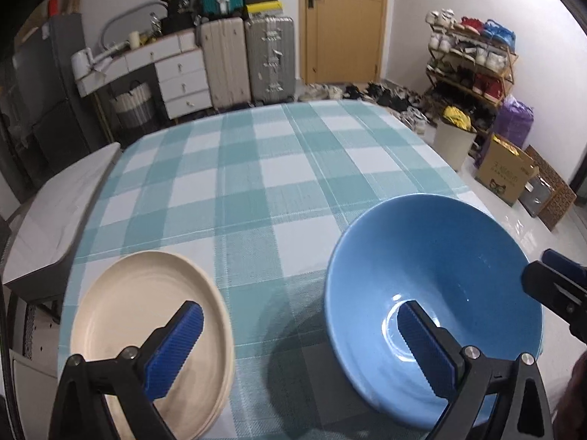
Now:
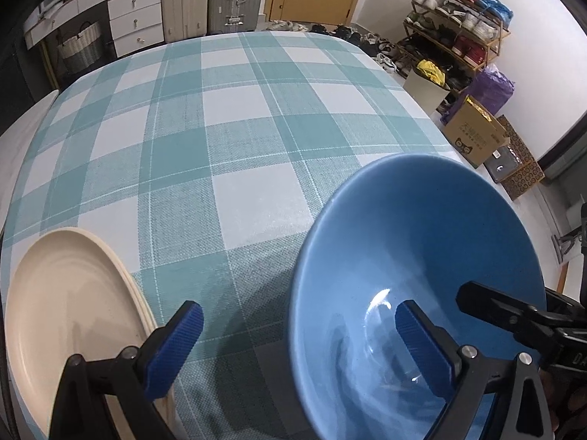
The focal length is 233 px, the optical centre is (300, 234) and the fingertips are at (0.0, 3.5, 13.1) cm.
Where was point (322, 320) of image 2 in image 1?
[353, 323]
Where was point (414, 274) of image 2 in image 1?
[427, 289]
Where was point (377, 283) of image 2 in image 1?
[396, 294]
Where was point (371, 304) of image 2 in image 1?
[391, 311]
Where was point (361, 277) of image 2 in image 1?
[383, 288]
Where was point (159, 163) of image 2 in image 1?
[230, 214]
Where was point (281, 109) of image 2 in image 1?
[323, 173]
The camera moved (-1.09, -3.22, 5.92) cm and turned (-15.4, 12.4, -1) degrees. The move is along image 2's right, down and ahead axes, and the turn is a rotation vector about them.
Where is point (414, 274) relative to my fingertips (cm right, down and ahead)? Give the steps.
Match in image 1: (427, 289)
Lens distortion: too large to triangulate
Estimated depth ≈ 15.5 cm
Right of the camera ≈ 8.4 cm
Down from the camera ≈ 3.0 cm
From the fingertips = (right, down, depth) - fingertips = (8.4, 3.0, 15.5) - (0.0, 3.5, 13.1) = (8.4, -0.5, 2.4) cm
Between the fingers? no
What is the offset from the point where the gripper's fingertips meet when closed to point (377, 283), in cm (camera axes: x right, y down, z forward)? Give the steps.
Match in image 1: (396, 294)
Lens distortion: too large to triangulate
Estimated depth ≈ 14.6 cm
Right of the camera ≈ 5.1 cm
Down from the camera ≈ 3.2 cm
From the fingertips = (right, down, depth) - fingertips = (5.1, 3.2, 14.6) - (0.0, 3.5, 13.1) = (5.1, -0.3, 1.5) cm
Between the fingers? no
